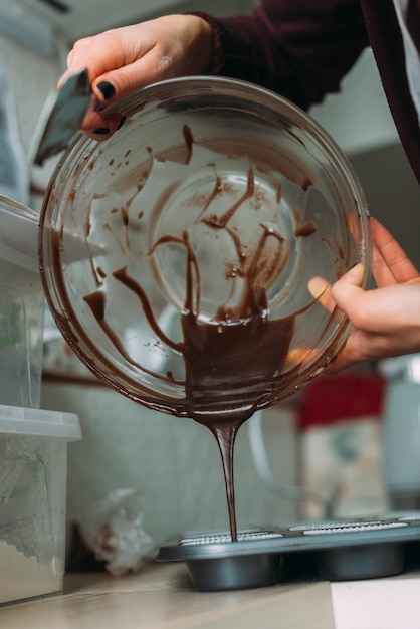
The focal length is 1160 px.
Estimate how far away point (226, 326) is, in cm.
92.8
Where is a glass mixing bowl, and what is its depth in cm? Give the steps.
Position in the image: (203, 246)
Edge pixels: (161, 409), (245, 83)
Span in the image = √((245 - 161)² + (409 - 83)²) = 337 px
Actual span ≈ 26.8 cm
Distance from the camera = focal length · actual span / span in the image = 1160 · 26.8 / 337 = 92.2 cm
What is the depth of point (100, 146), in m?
0.913
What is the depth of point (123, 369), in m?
0.906
